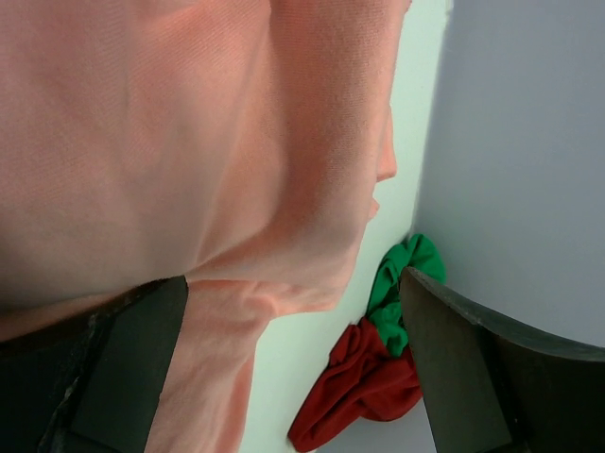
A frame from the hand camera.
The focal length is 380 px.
Query: Between the surface at (371, 386) and the surface at (560, 47), what's the distance (centimetres)? Number only.
Result: 40
Query: Find the distance between the surface at (66, 269) and the camera. (Unit: centimetres) Number only.
Result: 9
Query: Which of the surface at (12, 113) and the surface at (466, 33) is at the greater distance from the camera?
Result: surface at (466, 33)
Query: Which object, the surface at (371, 386) or the surface at (457, 342), has more distance to the camera?
Result: surface at (371, 386)
Query: Is the surface at (560, 47) less than 14 cm away from where the picture was taken?
Result: no
